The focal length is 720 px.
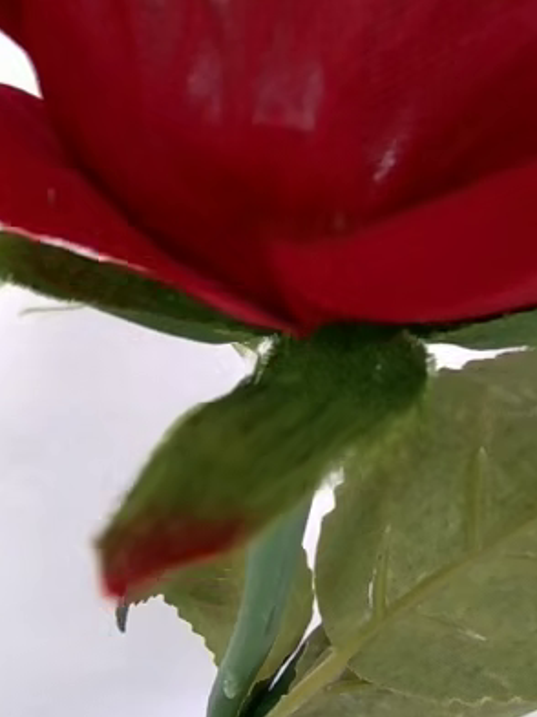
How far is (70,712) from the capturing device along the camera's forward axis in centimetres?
20.5

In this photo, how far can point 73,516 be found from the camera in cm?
19.8

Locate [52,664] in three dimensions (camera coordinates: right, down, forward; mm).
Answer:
(-65, 92, 205)

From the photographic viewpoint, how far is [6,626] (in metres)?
0.206

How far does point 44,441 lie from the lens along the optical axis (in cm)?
19.8

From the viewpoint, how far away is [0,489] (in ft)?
0.662

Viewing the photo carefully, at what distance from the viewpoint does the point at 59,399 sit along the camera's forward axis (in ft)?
0.642

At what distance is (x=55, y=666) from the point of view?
20.5cm

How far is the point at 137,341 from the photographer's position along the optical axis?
19.0cm

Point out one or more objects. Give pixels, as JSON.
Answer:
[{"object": "bloom", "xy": [326, 55]}]

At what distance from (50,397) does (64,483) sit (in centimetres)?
2.5

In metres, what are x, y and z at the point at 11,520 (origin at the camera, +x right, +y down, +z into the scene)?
(-0.075, 0.047, 0.202)
